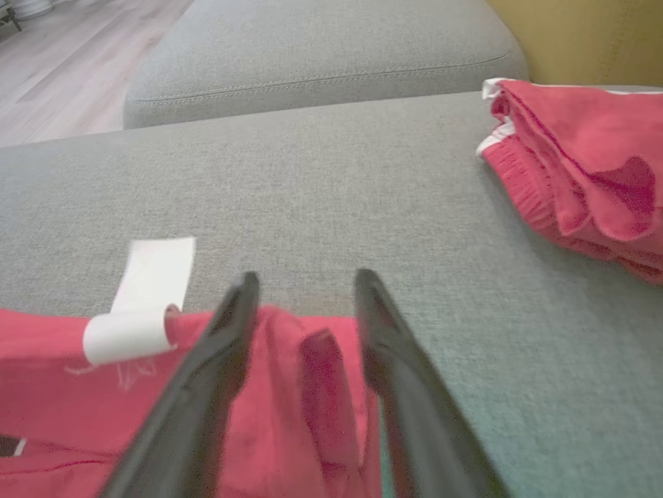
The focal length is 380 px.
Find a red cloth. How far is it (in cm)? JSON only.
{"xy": [647, 180], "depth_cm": 12.8}
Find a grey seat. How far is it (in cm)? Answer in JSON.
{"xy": [326, 24], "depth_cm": 50.4}
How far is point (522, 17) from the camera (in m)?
0.518
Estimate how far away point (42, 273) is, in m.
0.215
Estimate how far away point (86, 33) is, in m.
2.069
